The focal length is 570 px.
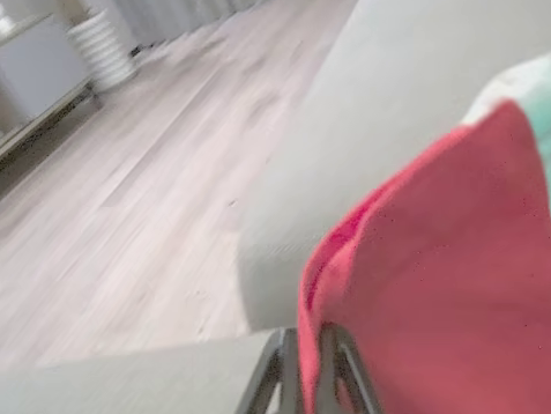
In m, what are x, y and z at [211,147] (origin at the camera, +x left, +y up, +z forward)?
(0.206, 0.189, 1.935)

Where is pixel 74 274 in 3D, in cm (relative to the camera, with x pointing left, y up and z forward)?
(54.8, -18.7, 157.4)

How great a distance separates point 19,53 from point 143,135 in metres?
0.825

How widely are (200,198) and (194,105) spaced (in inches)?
36.14

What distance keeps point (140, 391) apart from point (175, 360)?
36 mm

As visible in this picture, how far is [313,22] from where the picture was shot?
2742mm

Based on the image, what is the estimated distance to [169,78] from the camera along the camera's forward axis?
3.085 m

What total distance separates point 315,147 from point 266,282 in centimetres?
16.6

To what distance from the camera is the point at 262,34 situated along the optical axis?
2981 millimetres

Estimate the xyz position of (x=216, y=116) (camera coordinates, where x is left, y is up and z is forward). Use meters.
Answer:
(0.214, 0.326, 2.194)

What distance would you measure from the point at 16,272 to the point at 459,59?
1.541m

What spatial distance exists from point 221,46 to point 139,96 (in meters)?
0.512

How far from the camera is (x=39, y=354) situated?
50.98 inches

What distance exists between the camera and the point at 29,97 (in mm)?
2755

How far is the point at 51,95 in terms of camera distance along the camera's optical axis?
2.871 metres

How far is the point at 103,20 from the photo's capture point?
3.356 metres

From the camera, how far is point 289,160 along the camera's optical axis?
0.656 m

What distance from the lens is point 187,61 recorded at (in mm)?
3222
